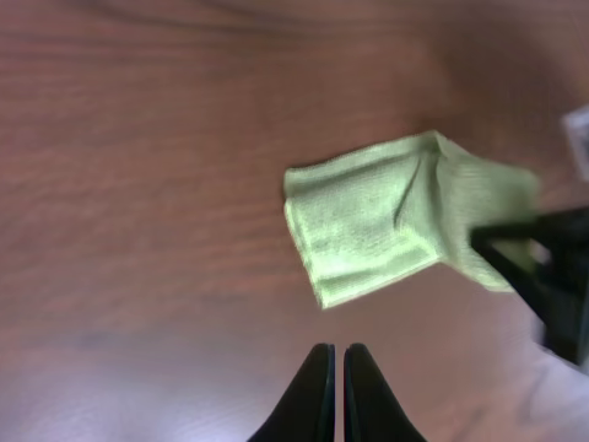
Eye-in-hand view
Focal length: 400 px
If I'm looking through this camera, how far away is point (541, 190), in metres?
0.422 meters
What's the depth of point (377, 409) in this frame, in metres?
0.061 meters
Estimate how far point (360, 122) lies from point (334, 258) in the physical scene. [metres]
0.126 meters
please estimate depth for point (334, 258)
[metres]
0.345 meters
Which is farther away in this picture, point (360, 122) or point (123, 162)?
point (360, 122)
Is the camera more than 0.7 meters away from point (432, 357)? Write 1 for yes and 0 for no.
0
